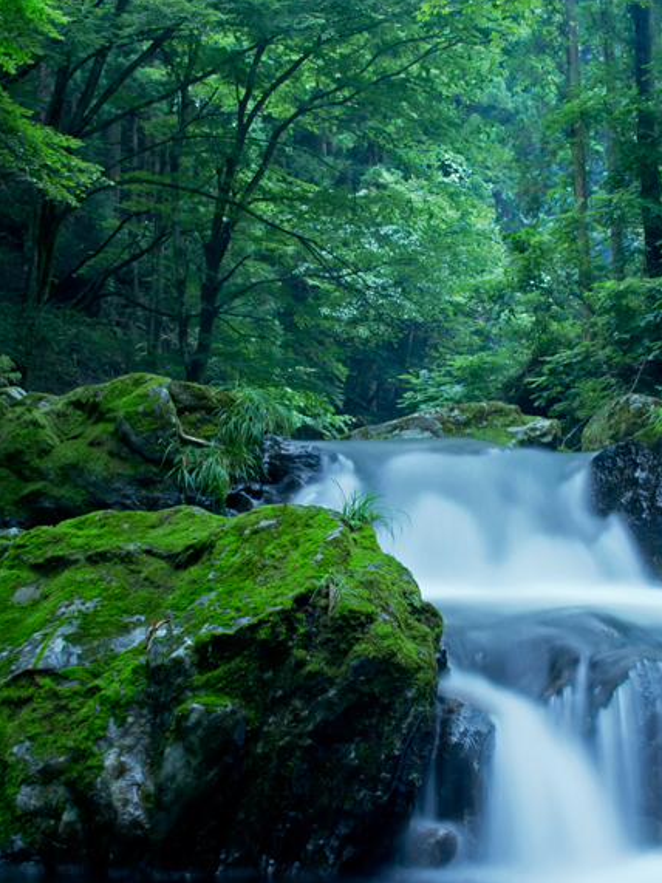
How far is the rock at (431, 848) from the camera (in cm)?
451.6
